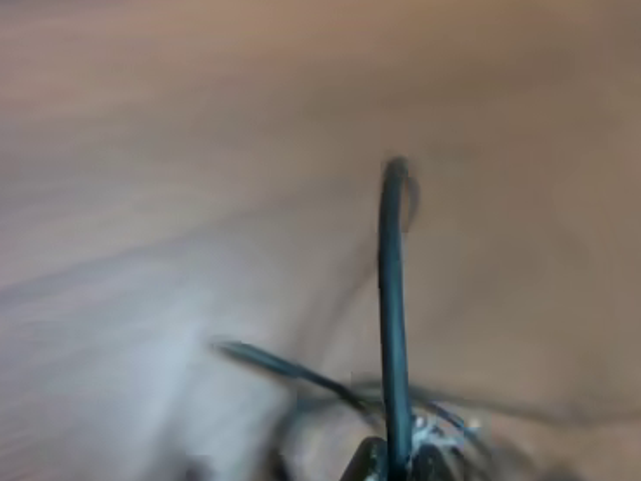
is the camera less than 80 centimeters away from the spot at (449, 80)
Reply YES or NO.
YES

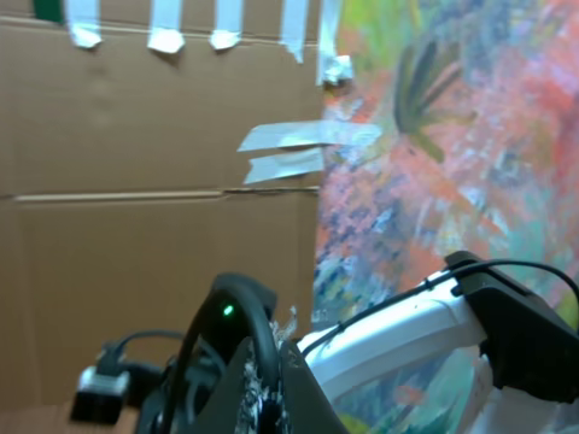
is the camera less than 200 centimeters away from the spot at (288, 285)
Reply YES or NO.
YES

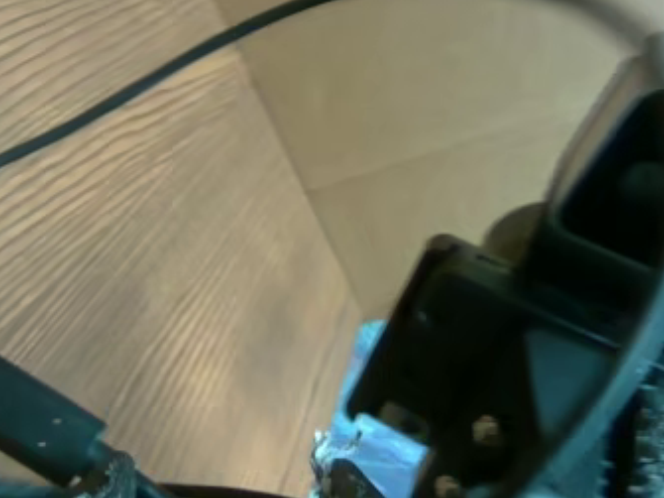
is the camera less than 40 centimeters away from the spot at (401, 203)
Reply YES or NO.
NO

